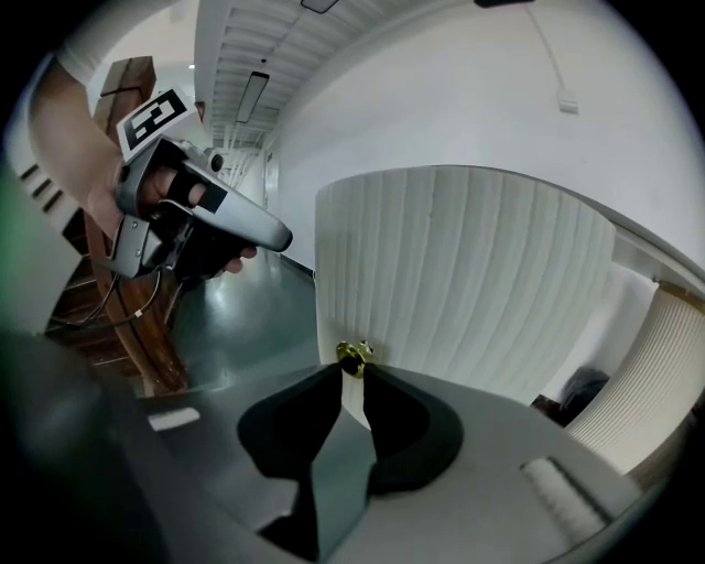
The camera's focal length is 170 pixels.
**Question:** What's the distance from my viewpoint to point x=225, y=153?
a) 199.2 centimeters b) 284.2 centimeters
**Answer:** b

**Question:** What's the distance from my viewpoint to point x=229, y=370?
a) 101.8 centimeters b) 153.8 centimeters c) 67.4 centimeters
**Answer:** c

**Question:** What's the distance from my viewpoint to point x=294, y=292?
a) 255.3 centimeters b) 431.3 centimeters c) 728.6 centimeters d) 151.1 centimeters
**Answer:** d

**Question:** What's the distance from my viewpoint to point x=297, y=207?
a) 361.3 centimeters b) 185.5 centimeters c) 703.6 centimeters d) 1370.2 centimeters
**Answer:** b

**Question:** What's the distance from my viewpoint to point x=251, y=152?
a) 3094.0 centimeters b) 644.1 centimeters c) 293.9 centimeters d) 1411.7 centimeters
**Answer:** c

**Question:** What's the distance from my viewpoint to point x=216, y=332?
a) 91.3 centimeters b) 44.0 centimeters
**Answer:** a

